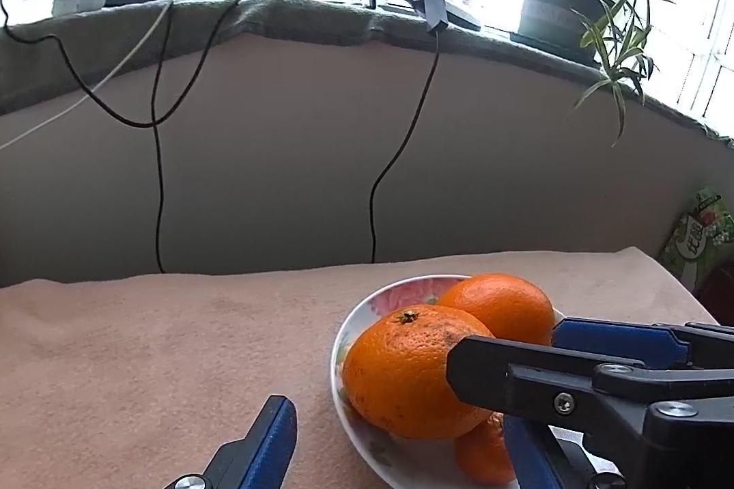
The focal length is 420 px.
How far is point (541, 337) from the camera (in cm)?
22.8
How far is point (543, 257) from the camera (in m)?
0.404
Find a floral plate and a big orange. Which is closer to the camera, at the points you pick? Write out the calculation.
Floral plate: pixel (422, 470), depth: about 18.5 cm
Big orange: pixel (395, 369), depth: about 16.3 cm
Compare the depths: 16.3 < 18.5
Closer: big orange
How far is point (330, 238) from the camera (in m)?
0.459
